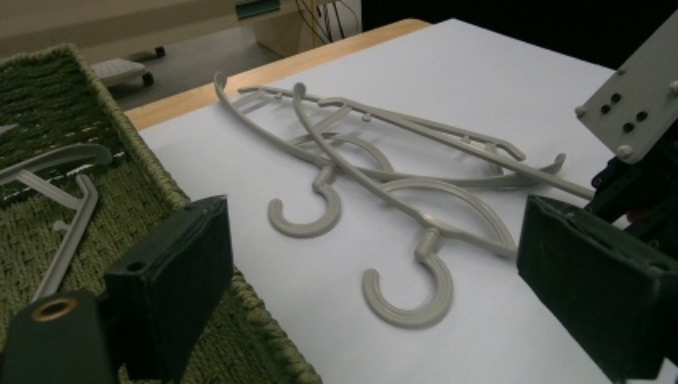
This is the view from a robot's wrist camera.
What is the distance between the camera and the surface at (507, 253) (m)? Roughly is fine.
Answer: 0.27 m
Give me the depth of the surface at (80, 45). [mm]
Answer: 1133 mm
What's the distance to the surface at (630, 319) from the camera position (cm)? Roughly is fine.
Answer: 6 cm
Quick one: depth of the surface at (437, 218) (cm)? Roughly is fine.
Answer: 31 cm
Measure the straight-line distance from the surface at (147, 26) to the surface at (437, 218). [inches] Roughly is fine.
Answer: 53 in
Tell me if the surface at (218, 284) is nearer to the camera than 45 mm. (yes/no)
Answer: No
